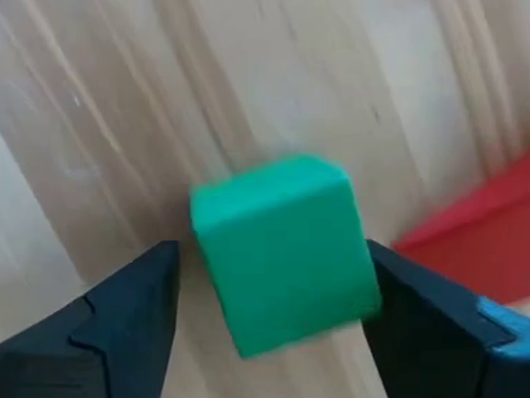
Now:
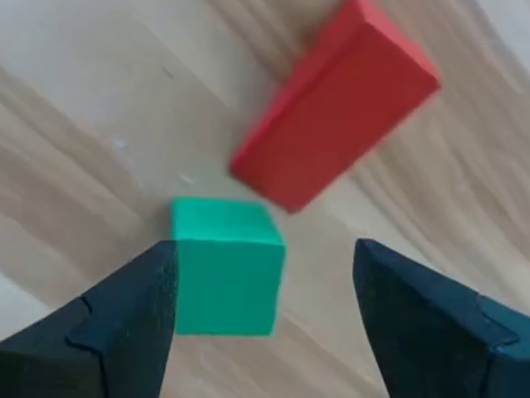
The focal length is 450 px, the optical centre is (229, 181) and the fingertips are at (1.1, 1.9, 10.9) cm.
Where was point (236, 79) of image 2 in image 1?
[444, 151]
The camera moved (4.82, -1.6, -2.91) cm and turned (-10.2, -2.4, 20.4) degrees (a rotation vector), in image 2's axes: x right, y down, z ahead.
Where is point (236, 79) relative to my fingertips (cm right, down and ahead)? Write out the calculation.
Same point in image 1: (444, 151)
Lens distortion: small
Corrected for the turn = (444, 151) rotated by (10.2, 2.4, -20.4) degrees = (437, -14)
Disparity in x = 437 - 236 = 201 px
Pixels from centre = 437 - 229 = 208 px
Depth = (focal length · move right - pixels from centre · move ahead) / disparity = (450 · 4.82 - 208 · (-2.91)) / 201 = (2169 - (-605.28)) / 201 = 2774.28 / 201 = 13.8 cm
Right of the camera = (x - centre x) · depth / focal length = (236 - 229) · 13.8 / 450 = 0.2 cm
Down from the camera = (y - centre y) · depth / focal length = (79 - 181) · 13.8 / 450 = -3.1 cm
From the fingertips = (right, down, depth) - fingertips = (0.2, -3.1, 13.8) - (1.1, 1.9, 10.9) = (-0.9, -5.0, 2.9) cm
If I closed now, would that point be between the fingertips? no
